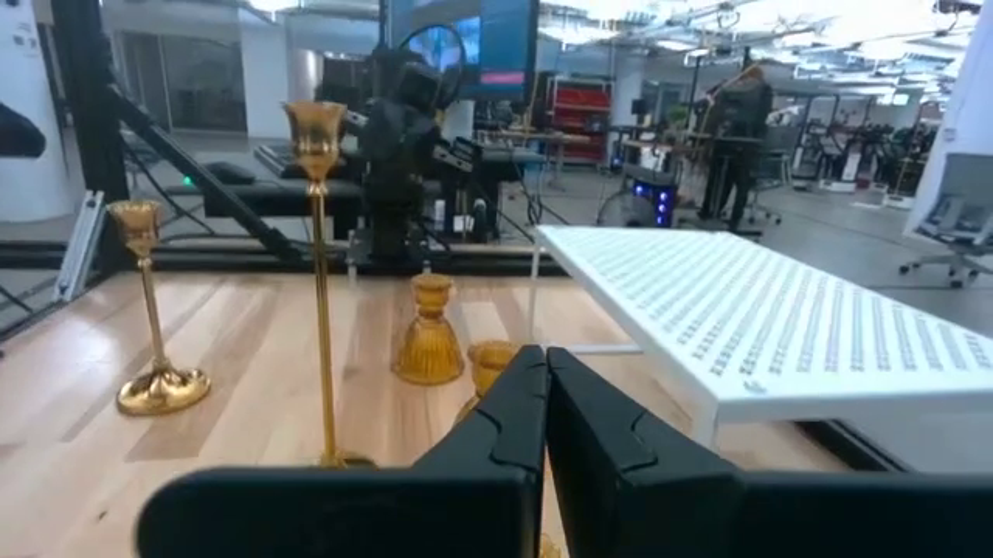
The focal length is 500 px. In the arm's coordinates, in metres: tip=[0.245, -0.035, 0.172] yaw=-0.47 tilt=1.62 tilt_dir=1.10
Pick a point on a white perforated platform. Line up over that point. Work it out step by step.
White perforated platform: pixel (795, 346)
Where the gripper would land: below the picture
Gap right in the picture ≈ 0.154 m
Gap up in the picture ≈ 0.147 m
Picture right, in the arm's axes = (cos(yaw), sin(yaw)) = (cos(-0.47), sin(-0.47)) = (0.892, -0.453)
Picture up, in the arm's axes = (-sin(yaw), cos(yaw)) = (0.453, 0.892)
Move = gap right × picture right + gap up × picture up = 0.154 × (0.892, -0.453) + 0.147 × (0.453, 0.892) = (0.204, 0.061) m
Target = tip + move = (0.245, -0.035) + (0.204, 0.061) = (0.449, 0.026) m
Distance to move = √(0.204² + 0.061²) = 0.213 m
Lined up before moving (within 0.02 m)? 0.213 ≥ 0.02, so no
